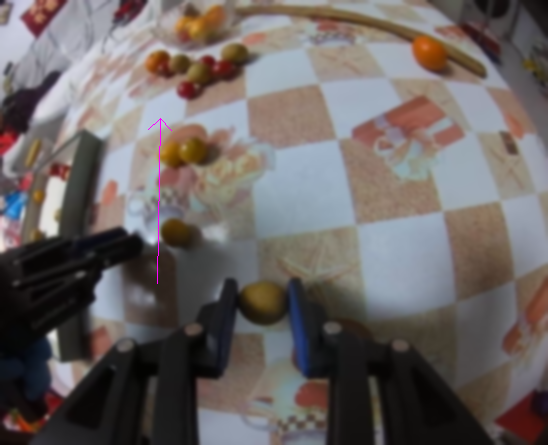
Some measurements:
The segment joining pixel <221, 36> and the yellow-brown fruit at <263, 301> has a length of 32.2cm.
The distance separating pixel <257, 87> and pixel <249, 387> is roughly 24.5cm.
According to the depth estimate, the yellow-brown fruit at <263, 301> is 10.5cm from the camera.
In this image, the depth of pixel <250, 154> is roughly 16.8cm.
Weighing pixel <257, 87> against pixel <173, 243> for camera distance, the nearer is pixel <173, 243>.
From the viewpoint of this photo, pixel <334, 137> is 15.6cm away.
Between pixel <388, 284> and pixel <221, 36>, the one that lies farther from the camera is pixel <221, 36>.
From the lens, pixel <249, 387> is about 12.5cm away.
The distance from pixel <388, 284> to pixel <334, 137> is 10.8cm.
